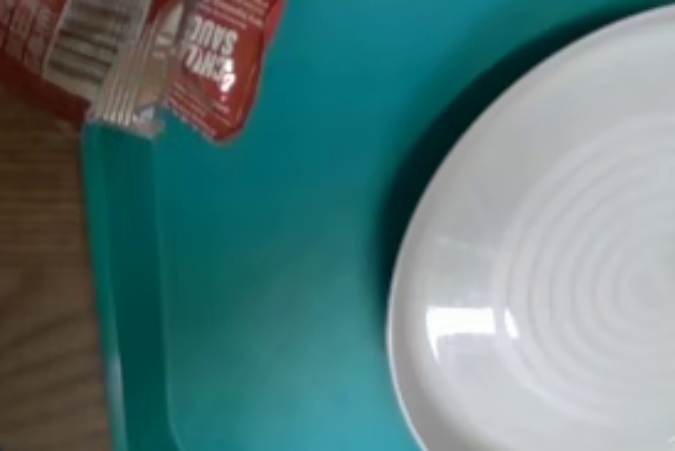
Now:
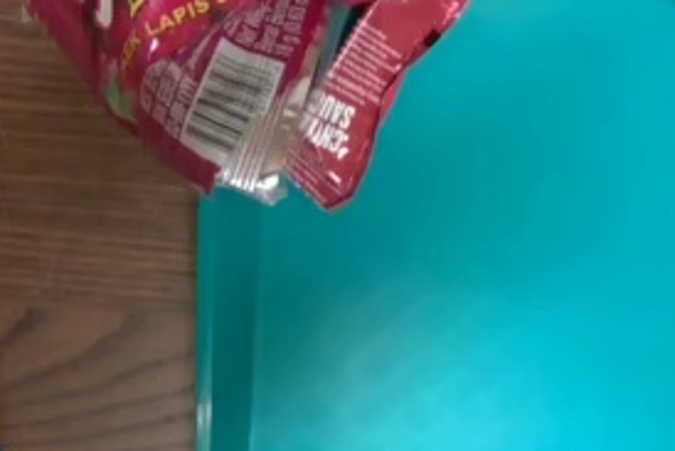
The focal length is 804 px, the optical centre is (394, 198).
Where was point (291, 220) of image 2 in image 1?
[181, 157]
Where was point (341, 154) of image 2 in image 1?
[226, 82]
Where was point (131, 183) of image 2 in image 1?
[10, 133]
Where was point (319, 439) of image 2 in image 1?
[239, 383]
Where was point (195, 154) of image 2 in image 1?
[61, 89]
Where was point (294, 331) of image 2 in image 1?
[201, 274]
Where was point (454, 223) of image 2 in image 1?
[356, 149]
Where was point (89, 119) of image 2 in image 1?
out of view
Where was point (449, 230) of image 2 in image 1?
[352, 157]
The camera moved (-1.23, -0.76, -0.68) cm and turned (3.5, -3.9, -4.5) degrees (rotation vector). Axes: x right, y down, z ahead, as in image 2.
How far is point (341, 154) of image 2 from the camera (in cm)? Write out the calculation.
Match in image 1: (226, 82)
Lens distortion: small
Without the rotation = (226, 82) rotated by (-3.5, 3.9, 4.5) degrees = (291, 122)
Parallax in x = 291 - 341 = -50 px
Pixels from centre = 291 - 394 = -103 px
Depth = (focal length × move right - pixels from centre × move ahead) / parallax = (804 × (-1.23) - (-103) × (-0.68)) / (-50) = (-988.92 - 70.04) / (-50) = -1058.96 / (-50) = 21.2 cm
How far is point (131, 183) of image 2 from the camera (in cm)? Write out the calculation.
Match in image 1: (10, 133)
Lens distortion: small
Without the rotation = (10, 133) rotated by (-3.5, 3.9, 4.5) degrees = (81, 157)
Parallax in x = 81 - 131 = -50 px
Pixels from centre = 81 - 394 = -313 px
Depth = (focal length × move right - pixels from centre × move ahead) / parallax = (804 × (-1.23) - (-313) × (-0.68)) / (-50) = (-988.92 - 212.84) / (-50) = -1201.76 / (-50) = 24.0 cm
